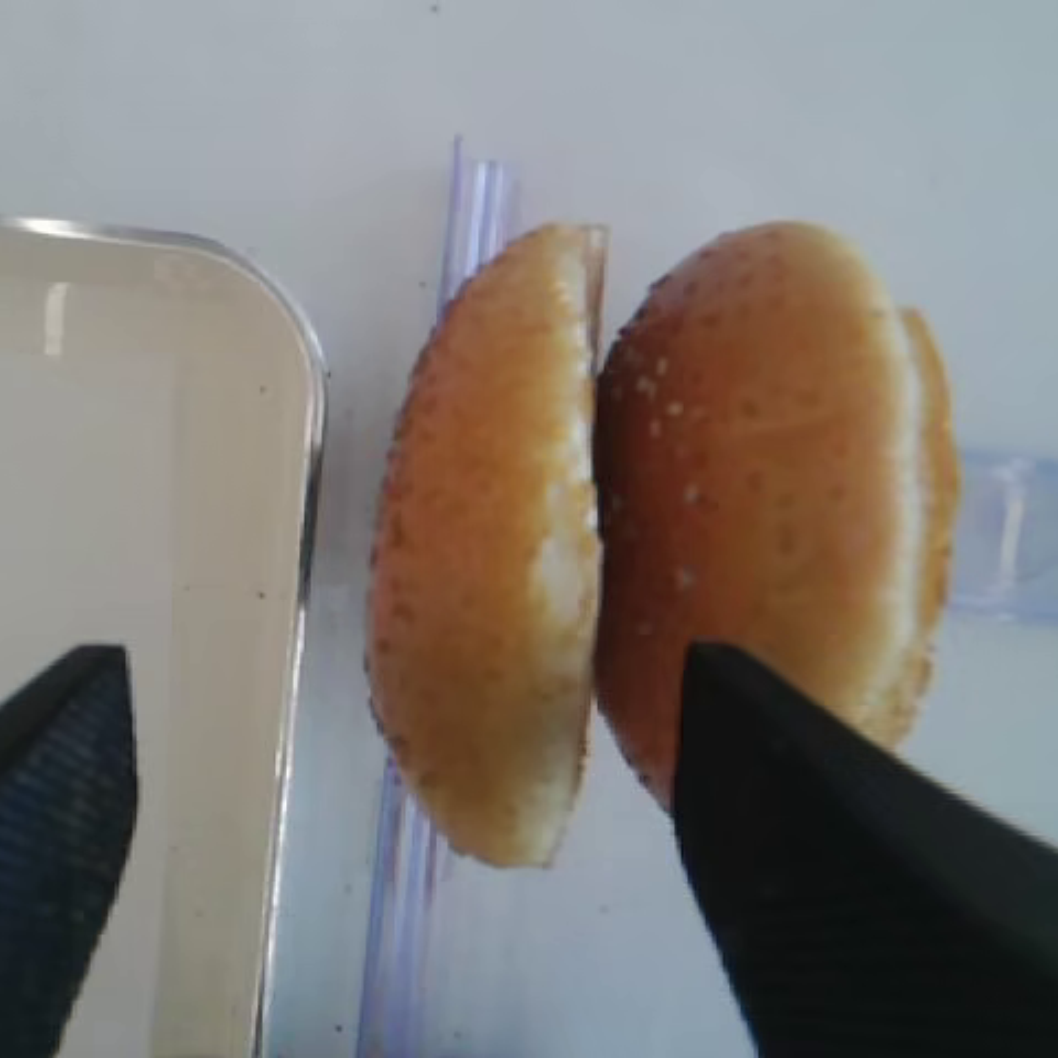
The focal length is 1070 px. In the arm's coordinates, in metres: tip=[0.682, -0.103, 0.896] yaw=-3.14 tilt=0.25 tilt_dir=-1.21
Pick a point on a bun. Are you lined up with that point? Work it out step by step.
Bun: pixel (486, 552)
Going straight down, the gripper lands at: (411, 684)
Error right in the image ≈ 0.008 m
Error up in the image ≈ 0.018 m
Image right, in the arm's axes = (cos(yaw), sin(yaw)) = (cos(-3.14), sin(-3.14)) = (-1.000, -0.002)
Image up, in the arm's axes = (-sin(yaw), cos(yaw)) = (0.002, -1.000)
Move = error right × image right + error up × image up = 0.008 × (-1.000, -0.002) + 0.018 × (0.002, -1.000) = (-0.008, -0.018) m
Target = tip + move = (0.682, -0.103) + (-0.008, -0.018) = (0.674, -0.121) m
Distance to move = √((-0.008)² + (-0.018)²) = 0.01970 m
Lined up (within 0.02 m)? 0.01970 < 0.02, so yes
